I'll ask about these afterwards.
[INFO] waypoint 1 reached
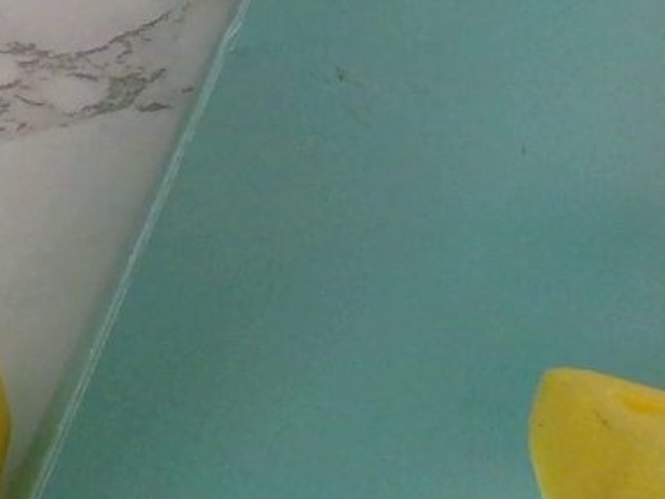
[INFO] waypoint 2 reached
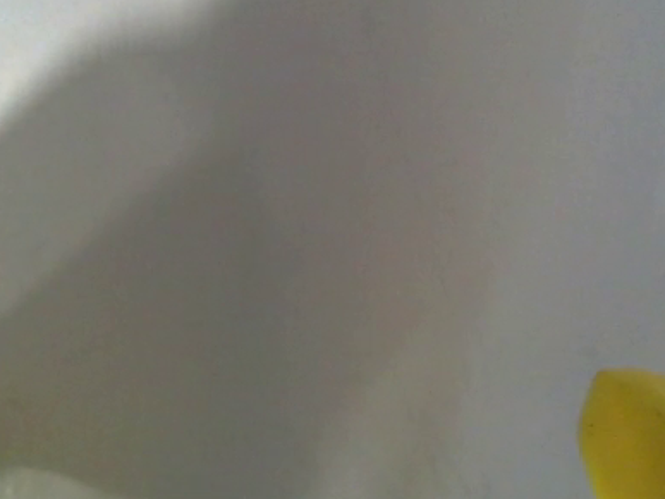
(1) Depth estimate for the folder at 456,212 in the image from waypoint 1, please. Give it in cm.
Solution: 15.9 cm.
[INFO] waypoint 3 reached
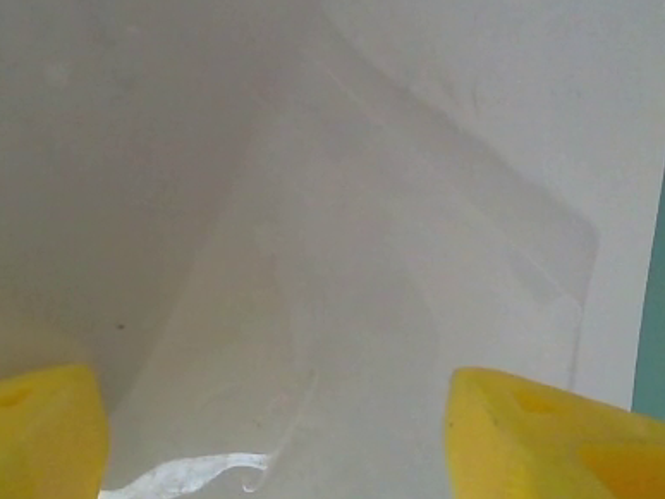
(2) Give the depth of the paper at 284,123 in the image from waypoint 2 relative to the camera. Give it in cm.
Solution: 10.7 cm.
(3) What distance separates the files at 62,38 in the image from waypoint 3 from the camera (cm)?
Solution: 7.3 cm.
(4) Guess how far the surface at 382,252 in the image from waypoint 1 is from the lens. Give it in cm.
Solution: 14.2 cm.
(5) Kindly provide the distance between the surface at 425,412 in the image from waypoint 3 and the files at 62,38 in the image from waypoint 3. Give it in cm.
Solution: 8.6 cm.
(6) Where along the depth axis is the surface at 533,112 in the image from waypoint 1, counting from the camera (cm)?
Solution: 18.0 cm.
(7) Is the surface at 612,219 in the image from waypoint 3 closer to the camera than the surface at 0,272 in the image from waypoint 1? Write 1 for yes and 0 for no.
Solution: 0
